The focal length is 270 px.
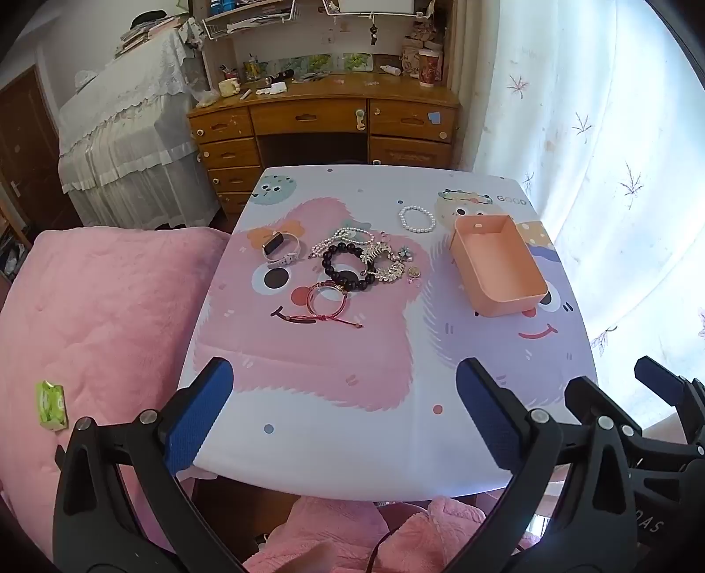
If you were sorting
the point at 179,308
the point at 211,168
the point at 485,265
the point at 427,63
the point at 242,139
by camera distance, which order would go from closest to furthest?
the point at 485,265
the point at 179,308
the point at 427,63
the point at 242,139
the point at 211,168

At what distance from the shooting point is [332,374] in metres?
0.343

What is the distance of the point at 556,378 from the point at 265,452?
0.434 m

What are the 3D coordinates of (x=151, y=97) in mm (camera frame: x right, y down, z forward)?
(-968, -890, 859)

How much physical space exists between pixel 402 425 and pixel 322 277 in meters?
0.256

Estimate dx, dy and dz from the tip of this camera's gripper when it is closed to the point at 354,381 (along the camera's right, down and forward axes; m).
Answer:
(0.012, 0.102, 0.206)

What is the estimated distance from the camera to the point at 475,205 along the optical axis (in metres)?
0.535

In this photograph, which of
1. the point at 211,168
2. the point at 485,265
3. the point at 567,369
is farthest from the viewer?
the point at 211,168

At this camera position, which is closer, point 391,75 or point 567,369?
point 567,369

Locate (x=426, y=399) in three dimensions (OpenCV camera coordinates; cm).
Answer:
(10.5, 15.9, 31.4)

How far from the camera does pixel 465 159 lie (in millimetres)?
823

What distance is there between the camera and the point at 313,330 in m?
0.383

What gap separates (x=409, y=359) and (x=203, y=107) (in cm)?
133.5

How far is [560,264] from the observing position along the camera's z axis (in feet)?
1.411

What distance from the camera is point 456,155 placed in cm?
93.9

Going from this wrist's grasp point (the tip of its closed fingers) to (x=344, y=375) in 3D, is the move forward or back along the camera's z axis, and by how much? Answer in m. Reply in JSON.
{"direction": "forward", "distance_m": 0.212}

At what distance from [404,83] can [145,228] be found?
1730 mm

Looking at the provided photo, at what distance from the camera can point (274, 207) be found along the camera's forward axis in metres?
0.554

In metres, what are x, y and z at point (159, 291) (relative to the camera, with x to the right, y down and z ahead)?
(-0.502, 0.041, 0.607)

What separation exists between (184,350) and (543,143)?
977 millimetres

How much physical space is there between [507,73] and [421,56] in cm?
59.9

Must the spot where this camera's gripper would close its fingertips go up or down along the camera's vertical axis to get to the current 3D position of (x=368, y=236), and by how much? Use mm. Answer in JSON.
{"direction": "up", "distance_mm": 108}

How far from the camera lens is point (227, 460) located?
0.888 feet

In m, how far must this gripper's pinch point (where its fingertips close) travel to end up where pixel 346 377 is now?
0.231

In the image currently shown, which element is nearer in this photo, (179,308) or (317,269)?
(317,269)

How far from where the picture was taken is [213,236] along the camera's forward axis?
0.752 metres
